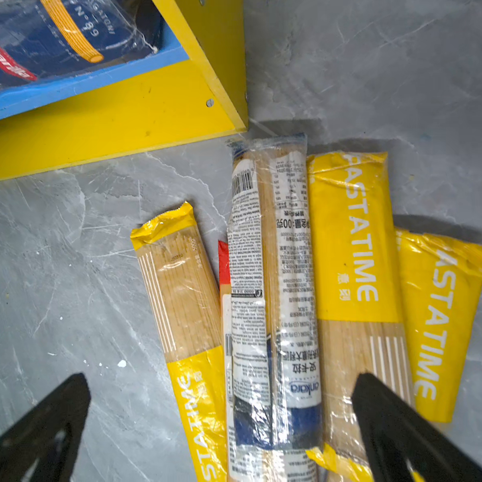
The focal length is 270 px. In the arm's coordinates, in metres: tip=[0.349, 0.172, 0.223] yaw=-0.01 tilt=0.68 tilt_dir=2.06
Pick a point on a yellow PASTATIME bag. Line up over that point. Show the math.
Yellow PASTATIME bag: at (181, 285)
Spot straight below the gripper: (280, 315)
Offset right in the picture ≈ -0.114 m
Offset up in the picture ≈ 0.020 m
Picture right, in the arm's axes = (cos(yaw), sin(yaw)) = (cos(-0.01), sin(-0.01)) = (1.000, -0.010)
Picture up, in the arm's axes = (-sin(yaw), cos(yaw)) = (0.010, 1.000)
Move = offset right · picture right + offset up · picture up = -0.114 · (1.000, -0.010) + 0.020 · (0.010, 1.000) = (-0.114, 0.021) m
Target = tip + move = (0.349, 0.172) + (-0.114, 0.021) = (0.235, 0.193) m
Length of the move = √((-0.114)² + 0.021²) = 0.116 m
Lined up before the move (within 0.02 m)? 0.116 ≥ 0.02, so no
